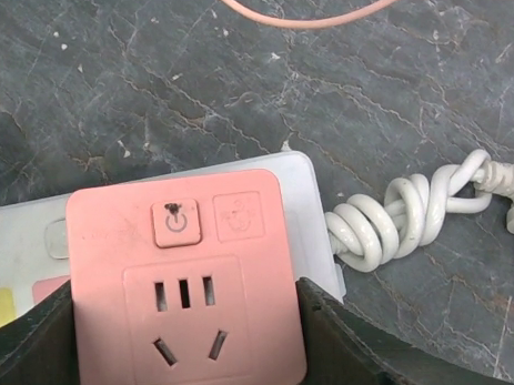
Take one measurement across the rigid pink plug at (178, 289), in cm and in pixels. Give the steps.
Physical size ≈ 5.8 cm
Edges: (73, 303), (292, 275)
Size in pixels = √((292 − 73)² + (303 − 275)²) = 221 px
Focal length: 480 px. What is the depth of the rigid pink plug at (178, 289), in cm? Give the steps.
Distance = focal length × physical size / size in pixels = 480 × 5.8 / 221 = 12.6 cm
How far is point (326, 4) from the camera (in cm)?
23.1
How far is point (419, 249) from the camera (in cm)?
22.1
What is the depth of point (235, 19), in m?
0.230
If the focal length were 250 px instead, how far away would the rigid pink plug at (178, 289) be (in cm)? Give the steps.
Distance = focal length × physical size / size in pixels = 250 × 5.8 / 221 = 6.6 cm
